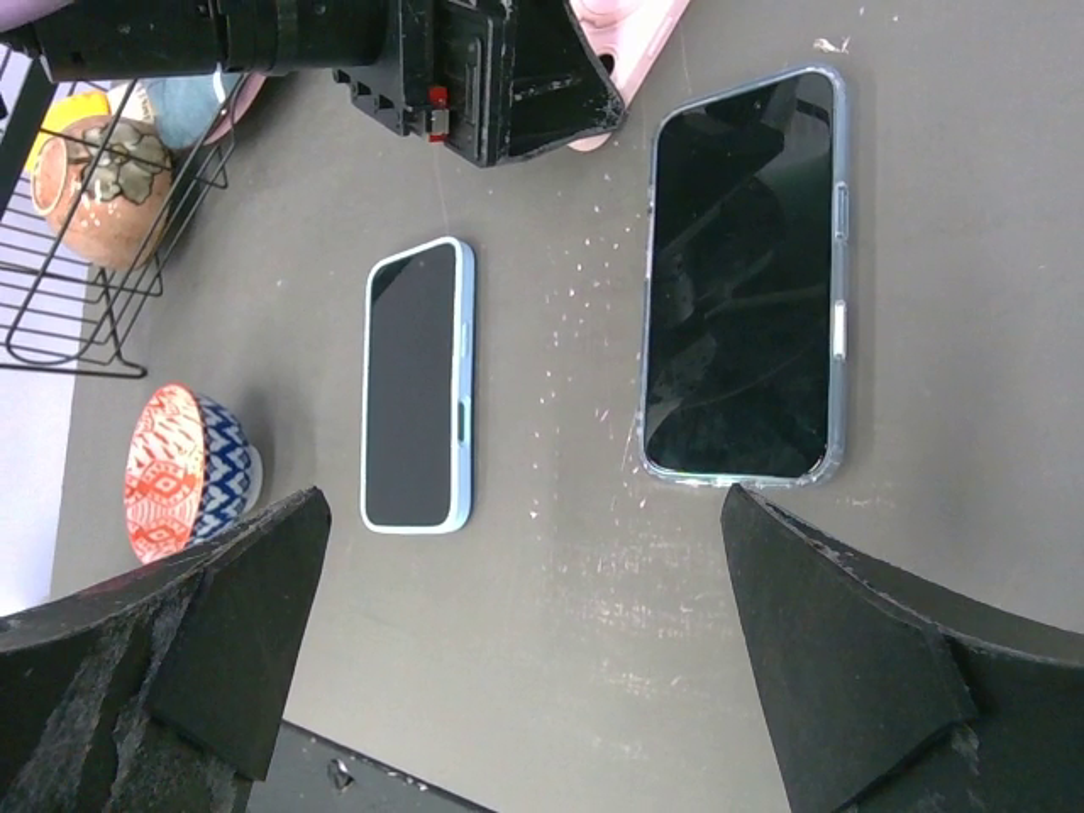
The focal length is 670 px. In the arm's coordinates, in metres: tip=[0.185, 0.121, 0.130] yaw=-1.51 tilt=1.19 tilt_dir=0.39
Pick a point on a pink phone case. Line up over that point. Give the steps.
Pink phone case: at (627, 33)
Where the gripper would land: (739, 518)
Offset right in the picture ≈ -0.029 m
Offset up in the picture ≈ 0.208 m
Picture right, in the arm's axes = (cos(yaw), sin(yaw)) = (cos(-1.51), sin(-1.51)) = (0.061, -0.998)
Picture up, in the arm's axes = (-sin(yaw), cos(yaw)) = (0.998, 0.061)
Move = offset right × picture right + offset up × picture up = -0.029 × (0.061, -0.998) + 0.208 × (0.998, 0.061) = (0.206, 0.042) m
Goal = tip + move = (0.185, 0.121) + (0.206, 0.042) = (0.391, 0.163) m
Distance to move = √(0.206² + 0.042²) = 0.210 m
Already lined up (within 0.02 m)? 0.210 ≥ 0.02, so no
